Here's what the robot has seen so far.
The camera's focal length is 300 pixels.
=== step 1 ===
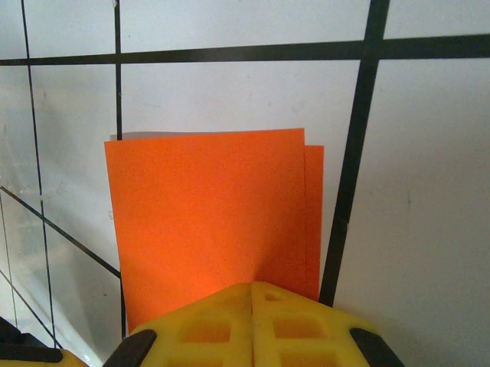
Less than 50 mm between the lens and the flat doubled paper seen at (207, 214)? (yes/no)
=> No
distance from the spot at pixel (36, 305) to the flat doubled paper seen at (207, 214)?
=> 235 mm
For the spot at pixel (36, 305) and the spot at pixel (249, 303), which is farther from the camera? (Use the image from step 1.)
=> The spot at pixel (36, 305)
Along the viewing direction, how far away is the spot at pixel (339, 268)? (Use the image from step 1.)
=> 76 mm
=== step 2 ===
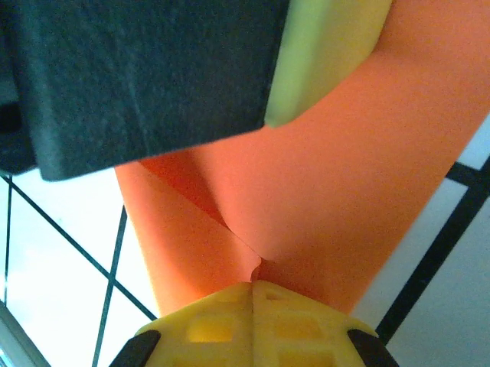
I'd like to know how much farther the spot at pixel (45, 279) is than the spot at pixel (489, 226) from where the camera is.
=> 113 mm
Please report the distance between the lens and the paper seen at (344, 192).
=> 77 mm
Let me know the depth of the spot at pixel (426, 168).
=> 67 mm
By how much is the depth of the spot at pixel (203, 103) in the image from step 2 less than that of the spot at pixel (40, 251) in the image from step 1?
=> 177 mm
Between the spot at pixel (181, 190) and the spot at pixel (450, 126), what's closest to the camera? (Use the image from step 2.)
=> The spot at pixel (450, 126)
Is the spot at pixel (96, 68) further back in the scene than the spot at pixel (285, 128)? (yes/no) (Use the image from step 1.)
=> Yes
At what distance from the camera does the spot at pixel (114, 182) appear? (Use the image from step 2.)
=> 127 mm
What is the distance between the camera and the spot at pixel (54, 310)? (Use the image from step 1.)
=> 222 mm
